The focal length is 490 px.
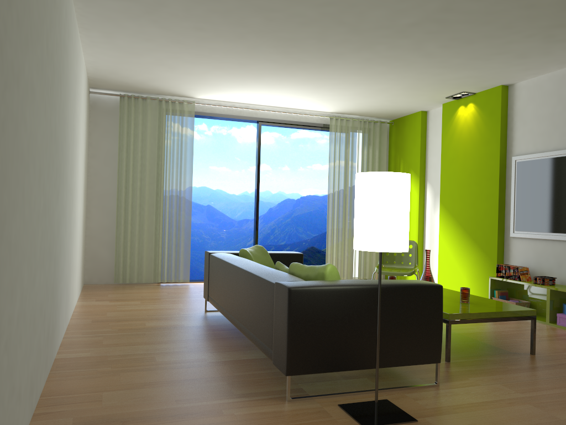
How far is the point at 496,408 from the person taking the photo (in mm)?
2668

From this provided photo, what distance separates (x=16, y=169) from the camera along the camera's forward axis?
71.2 inches

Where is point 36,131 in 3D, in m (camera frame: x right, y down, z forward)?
(-1.13, -0.37, 2.24)

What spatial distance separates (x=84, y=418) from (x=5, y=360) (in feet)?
2.70

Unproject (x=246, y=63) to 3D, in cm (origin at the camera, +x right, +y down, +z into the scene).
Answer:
(-40, -160, 530)

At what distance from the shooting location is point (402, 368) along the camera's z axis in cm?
333

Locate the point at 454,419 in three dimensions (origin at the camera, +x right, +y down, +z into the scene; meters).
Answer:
(0.87, 1.05, 2.50)

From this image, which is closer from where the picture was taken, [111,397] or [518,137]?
[111,397]

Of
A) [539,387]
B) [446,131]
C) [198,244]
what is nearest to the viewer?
[539,387]

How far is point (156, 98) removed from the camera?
6797 mm

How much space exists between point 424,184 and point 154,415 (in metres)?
5.81

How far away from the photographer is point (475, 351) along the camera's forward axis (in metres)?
3.81

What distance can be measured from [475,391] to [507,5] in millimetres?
2777

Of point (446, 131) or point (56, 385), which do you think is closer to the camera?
point (56, 385)

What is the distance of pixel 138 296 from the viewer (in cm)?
584

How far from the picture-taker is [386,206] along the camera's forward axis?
2414mm

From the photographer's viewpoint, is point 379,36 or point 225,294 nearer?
point 225,294

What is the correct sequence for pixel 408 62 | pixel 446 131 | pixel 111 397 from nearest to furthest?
pixel 111 397
pixel 408 62
pixel 446 131

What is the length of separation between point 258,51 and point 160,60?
1141 mm

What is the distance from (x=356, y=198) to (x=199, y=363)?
1644 mm

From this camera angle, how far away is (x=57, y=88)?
3.01m

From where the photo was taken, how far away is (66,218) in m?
3.85

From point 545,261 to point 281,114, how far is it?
4166mm
